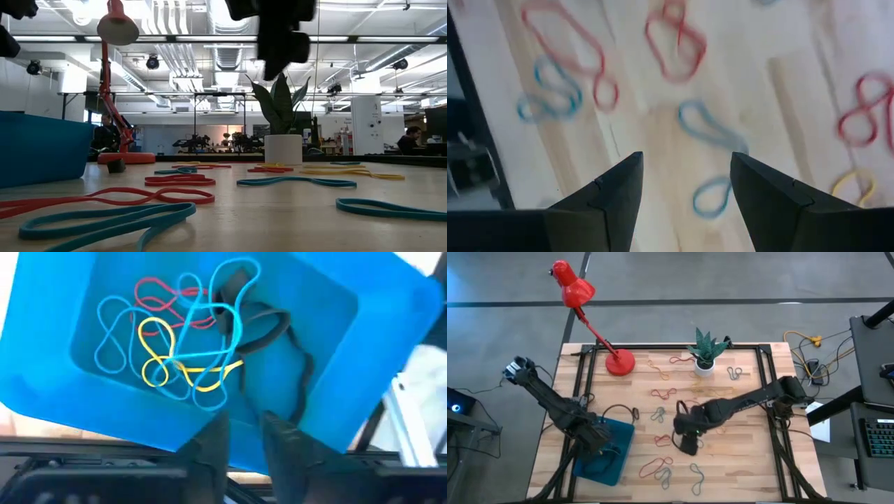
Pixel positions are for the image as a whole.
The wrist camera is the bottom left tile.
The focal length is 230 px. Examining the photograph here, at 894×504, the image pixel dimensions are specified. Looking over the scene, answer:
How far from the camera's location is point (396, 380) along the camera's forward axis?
0.843 feet

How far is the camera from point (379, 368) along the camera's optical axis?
188mm

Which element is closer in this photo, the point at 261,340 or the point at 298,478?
the point at 298,478

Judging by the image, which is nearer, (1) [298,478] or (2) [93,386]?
(1) [298,478]

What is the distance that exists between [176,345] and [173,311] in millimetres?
29

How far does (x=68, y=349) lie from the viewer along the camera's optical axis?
0.604 feet

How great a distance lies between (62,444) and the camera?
0.667 ft

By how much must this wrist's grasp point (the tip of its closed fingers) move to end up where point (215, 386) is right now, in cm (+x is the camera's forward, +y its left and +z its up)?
(10.4, 2.0, 1.3)

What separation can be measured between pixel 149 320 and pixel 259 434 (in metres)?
0.154

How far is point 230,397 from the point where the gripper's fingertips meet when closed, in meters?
0.118

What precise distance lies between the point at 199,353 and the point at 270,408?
9.8 cm

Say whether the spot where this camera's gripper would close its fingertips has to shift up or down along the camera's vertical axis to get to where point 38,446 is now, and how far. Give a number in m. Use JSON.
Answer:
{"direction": "down", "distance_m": 0.039}

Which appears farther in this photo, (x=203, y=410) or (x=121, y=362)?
(x=203, y=410)

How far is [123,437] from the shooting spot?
153 mm

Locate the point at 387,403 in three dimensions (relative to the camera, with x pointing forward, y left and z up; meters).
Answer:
(0.257, -0.186, -0.027)

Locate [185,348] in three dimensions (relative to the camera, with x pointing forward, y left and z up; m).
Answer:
(0.201, 0.035, 0.028)

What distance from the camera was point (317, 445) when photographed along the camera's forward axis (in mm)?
70

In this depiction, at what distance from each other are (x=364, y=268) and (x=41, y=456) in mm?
311

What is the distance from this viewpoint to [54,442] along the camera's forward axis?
20.5 centimetres

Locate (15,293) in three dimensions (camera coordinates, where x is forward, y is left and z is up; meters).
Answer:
(0.113, 0.106, 0.044)

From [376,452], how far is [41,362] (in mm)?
370

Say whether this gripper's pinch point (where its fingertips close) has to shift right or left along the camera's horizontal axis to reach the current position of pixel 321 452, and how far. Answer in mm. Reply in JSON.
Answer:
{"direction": "right", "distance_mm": 18}

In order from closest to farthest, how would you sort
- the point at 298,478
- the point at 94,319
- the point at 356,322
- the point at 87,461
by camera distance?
the point at 298,478 → the point at 94,319 → the point at 87,461 → the point at 356,322

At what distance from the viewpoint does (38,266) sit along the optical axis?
4.71 inches

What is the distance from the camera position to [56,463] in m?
0.197

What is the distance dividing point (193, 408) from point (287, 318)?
4.72 inches

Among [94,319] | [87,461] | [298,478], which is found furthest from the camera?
[87,461]
